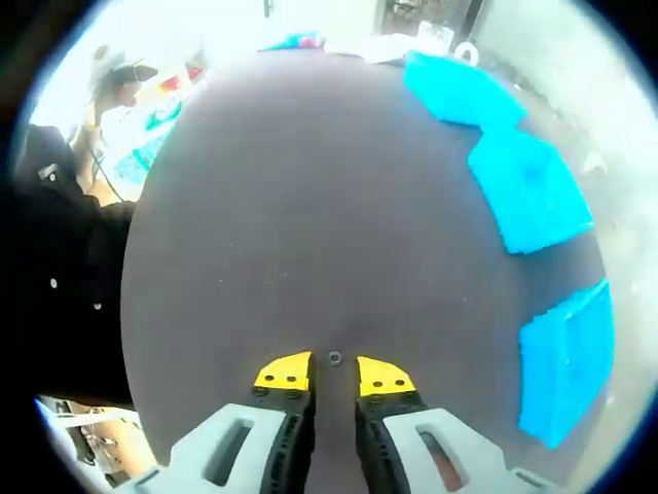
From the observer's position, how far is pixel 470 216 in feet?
0.54

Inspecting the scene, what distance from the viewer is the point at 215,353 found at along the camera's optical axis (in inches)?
4.69

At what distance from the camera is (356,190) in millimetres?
163

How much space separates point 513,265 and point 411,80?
0.876ft

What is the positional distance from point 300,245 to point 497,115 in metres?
0.20

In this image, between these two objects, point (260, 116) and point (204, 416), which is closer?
point (204, 416)

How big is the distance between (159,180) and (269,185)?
0.455 ft

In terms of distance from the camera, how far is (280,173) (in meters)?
0.17

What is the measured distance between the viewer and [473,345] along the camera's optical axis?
0.421 feet

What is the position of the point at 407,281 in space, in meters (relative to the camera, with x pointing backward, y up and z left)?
(-0.142, -0.018, -0.046)

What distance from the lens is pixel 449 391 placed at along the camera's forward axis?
0.12 metres

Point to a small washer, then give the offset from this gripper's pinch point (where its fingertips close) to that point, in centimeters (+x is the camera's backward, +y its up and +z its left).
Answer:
(334, 357), offset (0.3, -0.8, 1.5)

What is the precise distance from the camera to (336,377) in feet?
0.39

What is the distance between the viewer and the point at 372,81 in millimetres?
228

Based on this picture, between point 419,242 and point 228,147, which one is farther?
point 228,147

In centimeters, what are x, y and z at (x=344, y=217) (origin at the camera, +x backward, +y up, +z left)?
(-15.5, 2.6, -0.4)

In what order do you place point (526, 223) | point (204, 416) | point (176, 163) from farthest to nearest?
point (176, 163) → point (526, 223) → point (204, 416)

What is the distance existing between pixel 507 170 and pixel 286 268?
0.638ft
